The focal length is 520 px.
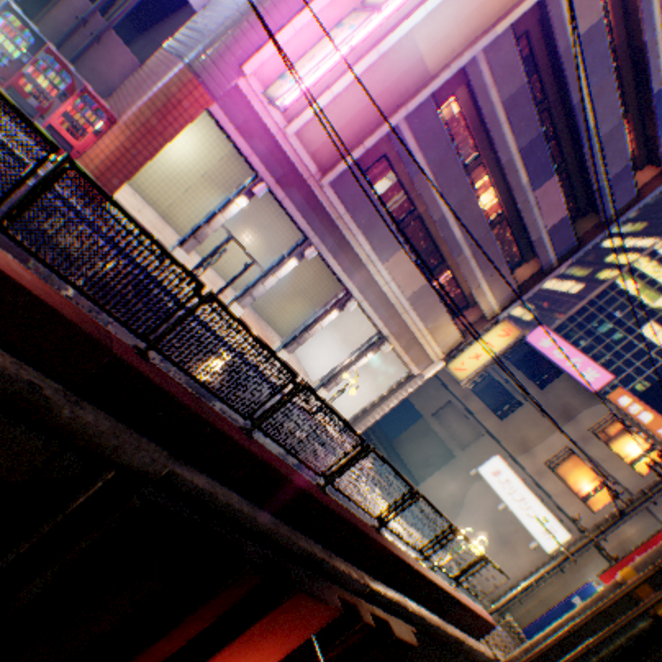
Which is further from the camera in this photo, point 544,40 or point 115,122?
point 544,40

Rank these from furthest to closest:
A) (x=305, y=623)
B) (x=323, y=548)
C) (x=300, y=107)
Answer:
(x=300, y=107) → (x=323, y=548) → (x=305, y=623)

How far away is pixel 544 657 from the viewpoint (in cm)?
1357

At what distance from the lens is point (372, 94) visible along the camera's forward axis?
16.9m

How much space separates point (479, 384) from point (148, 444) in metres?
30.6

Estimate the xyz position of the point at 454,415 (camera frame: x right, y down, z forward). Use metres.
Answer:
(8.05, 5.67, 34.02)

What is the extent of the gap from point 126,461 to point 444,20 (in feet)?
52.5

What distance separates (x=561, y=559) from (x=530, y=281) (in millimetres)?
12167

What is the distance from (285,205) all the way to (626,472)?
71.0ft

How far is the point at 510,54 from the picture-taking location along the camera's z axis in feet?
58.6

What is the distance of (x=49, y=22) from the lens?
56.2 feet

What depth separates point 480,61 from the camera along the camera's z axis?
1759 centimetres

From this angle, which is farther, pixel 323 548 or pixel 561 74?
pixel 561 74

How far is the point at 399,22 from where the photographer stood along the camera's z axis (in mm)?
16222

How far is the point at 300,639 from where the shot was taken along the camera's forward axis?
9.63m

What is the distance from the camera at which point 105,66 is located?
59.8 feet

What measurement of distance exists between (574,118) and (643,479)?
56.8 feet

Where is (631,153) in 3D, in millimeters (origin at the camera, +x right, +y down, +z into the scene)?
(13135, -7624, 23947)

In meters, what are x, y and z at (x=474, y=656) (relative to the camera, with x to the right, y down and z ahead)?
(4.35, 9.92, 15.17)

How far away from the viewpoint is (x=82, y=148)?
597 inches

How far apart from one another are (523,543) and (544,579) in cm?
215

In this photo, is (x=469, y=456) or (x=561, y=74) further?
(x=469, y=456)

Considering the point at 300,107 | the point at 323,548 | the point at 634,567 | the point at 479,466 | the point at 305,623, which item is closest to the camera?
the point at 305,623
